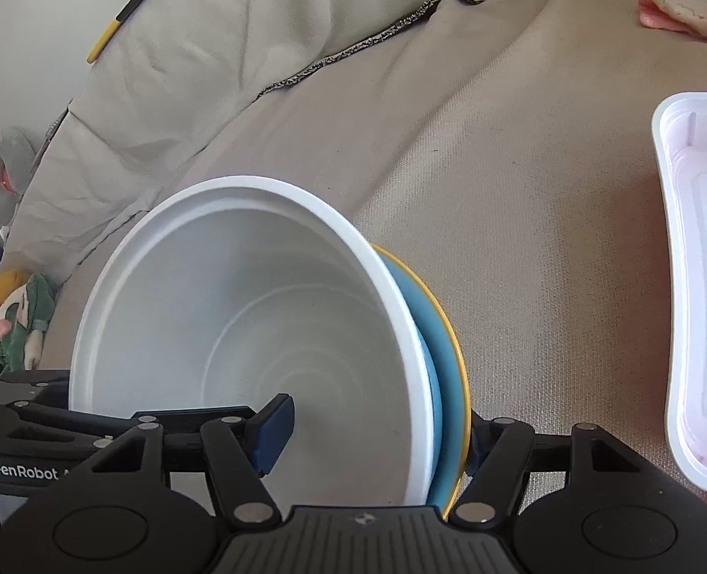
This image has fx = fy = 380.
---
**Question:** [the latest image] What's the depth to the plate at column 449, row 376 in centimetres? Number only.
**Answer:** 9.2

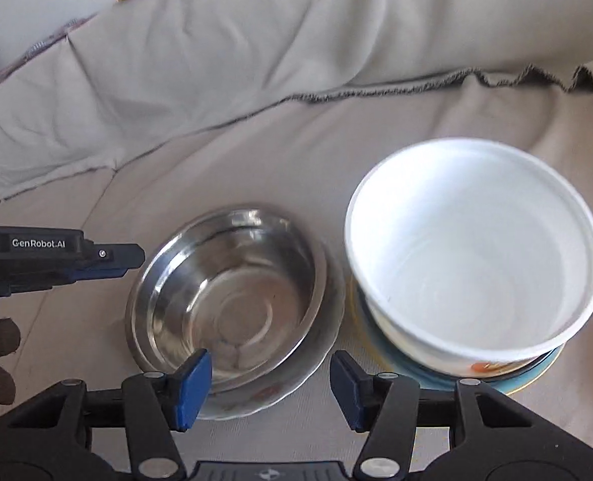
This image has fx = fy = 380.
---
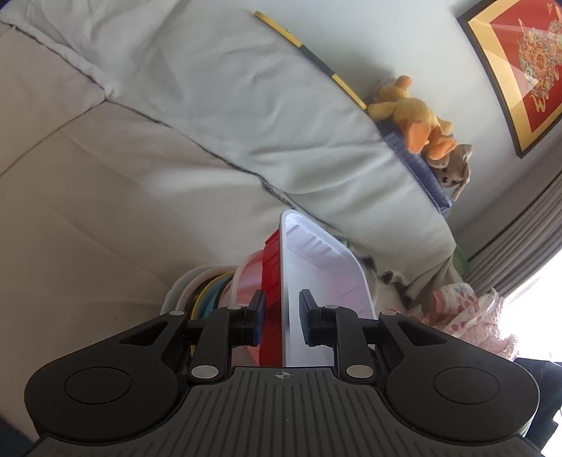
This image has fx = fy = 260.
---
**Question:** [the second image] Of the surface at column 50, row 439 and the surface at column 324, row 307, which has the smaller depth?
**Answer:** surface at column 50, row 439

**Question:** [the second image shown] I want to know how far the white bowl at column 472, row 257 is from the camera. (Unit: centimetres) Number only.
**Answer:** 23.9

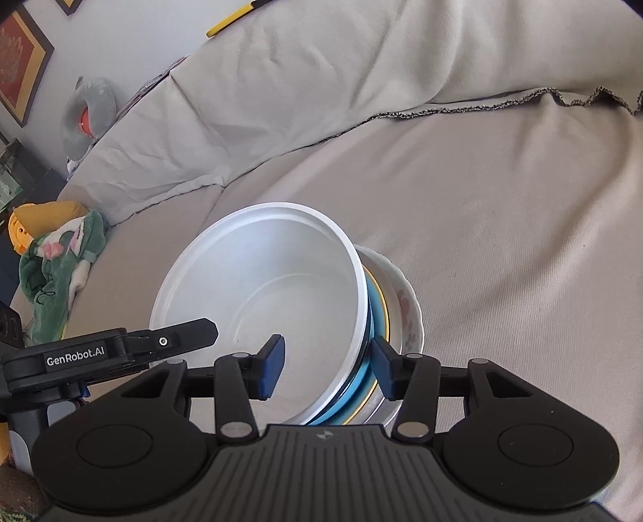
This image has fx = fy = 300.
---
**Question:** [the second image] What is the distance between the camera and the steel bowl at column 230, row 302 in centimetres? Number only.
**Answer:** 31.6

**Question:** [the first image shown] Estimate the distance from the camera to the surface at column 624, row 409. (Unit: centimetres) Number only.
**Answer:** 12.1

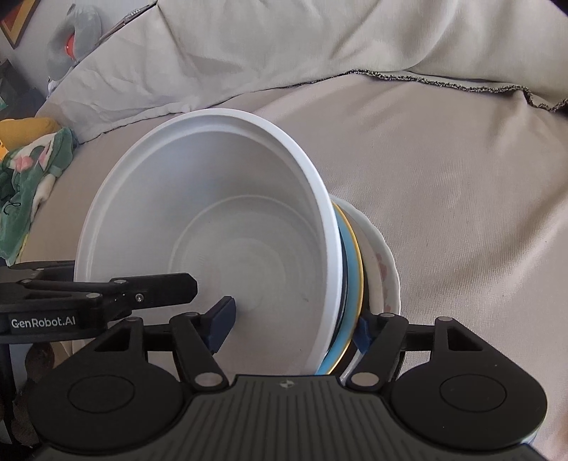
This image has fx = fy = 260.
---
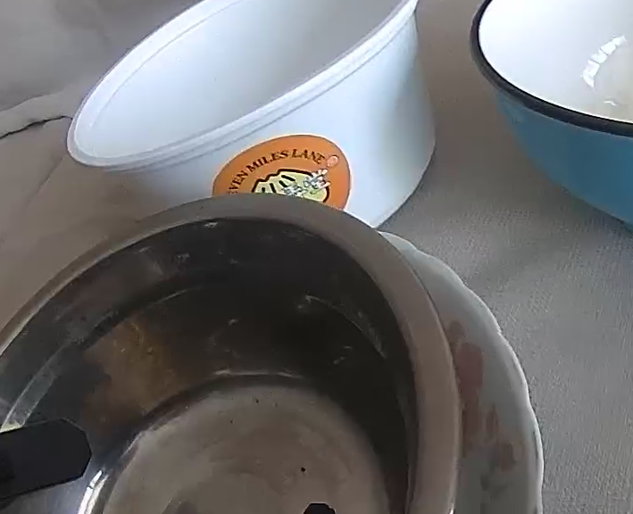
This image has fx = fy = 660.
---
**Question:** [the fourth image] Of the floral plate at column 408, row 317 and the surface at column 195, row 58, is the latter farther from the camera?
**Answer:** yep

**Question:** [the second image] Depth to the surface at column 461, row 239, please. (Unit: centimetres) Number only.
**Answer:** 24.2

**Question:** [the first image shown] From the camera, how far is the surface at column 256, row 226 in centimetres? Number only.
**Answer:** 11.8

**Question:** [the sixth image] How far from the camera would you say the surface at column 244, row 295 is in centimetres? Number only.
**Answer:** 17.1

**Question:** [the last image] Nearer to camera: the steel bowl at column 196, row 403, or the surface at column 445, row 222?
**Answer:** steel bowl at column 196, row 403

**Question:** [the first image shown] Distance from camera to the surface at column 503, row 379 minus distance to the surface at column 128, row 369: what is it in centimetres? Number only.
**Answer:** 3.1

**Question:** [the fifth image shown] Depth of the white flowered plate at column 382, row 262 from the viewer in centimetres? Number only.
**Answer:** 15.6

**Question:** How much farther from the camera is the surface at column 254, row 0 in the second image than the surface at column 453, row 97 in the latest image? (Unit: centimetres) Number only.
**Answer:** 18.2

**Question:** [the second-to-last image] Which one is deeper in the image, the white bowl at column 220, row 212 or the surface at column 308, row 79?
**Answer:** surface at column 308, row 79

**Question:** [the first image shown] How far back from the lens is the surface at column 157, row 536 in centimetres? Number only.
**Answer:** 4.2

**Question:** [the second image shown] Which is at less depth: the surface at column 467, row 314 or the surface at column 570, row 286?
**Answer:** surface at column 570, row 286

